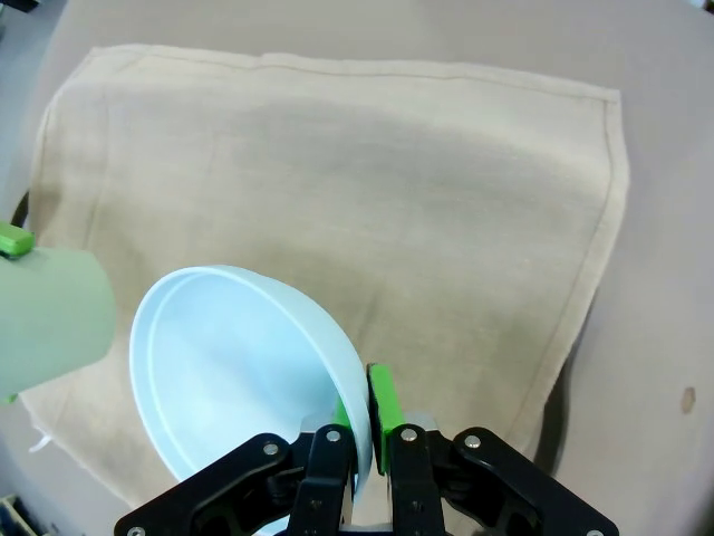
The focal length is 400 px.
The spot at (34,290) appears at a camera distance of 6 inches.
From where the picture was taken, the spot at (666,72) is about 6 inches away.
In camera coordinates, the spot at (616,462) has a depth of 7 inches.
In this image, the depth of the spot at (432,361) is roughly 8 inches.
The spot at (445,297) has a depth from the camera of 8 inches.
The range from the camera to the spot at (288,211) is 8 inches.
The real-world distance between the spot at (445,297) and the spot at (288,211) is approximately 4 inches.
